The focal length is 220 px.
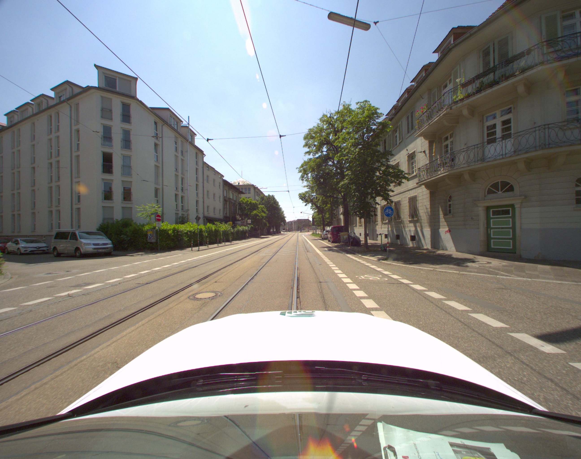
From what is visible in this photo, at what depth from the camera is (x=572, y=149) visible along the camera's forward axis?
822 centimetres

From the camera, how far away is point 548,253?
9.24m

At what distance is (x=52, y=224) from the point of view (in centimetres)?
2421

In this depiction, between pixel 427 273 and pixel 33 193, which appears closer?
pixel 427 273

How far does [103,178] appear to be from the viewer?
841 inches

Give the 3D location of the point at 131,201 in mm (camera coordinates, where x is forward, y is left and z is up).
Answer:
(22674, 17071, 2731)

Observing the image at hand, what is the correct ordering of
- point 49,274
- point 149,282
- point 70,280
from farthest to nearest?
point 49,274 → point 70,280 → point 149,282

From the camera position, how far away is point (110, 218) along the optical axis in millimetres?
21749

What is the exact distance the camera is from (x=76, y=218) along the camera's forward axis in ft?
74.4

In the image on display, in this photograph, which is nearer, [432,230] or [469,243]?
[469,243]

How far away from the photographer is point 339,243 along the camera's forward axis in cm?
2250

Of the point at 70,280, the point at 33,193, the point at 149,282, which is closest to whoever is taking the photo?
the point at 149,282

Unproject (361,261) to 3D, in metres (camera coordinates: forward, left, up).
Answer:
(10.95, -3.37, -1.66)

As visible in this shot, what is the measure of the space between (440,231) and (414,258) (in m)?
3.92

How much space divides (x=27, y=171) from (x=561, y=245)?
4822cm

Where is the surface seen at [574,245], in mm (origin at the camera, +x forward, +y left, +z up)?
(8911, -11488, -712)

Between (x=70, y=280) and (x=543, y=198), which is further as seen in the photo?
(x=543, y=198)

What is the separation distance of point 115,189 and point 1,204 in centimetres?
2396

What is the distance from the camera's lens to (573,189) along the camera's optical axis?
8.94 m

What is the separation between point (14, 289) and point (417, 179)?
20486 millimetres

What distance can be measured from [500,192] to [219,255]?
1588cm

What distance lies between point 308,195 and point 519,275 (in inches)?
1211

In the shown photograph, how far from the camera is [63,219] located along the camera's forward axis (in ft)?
76.8
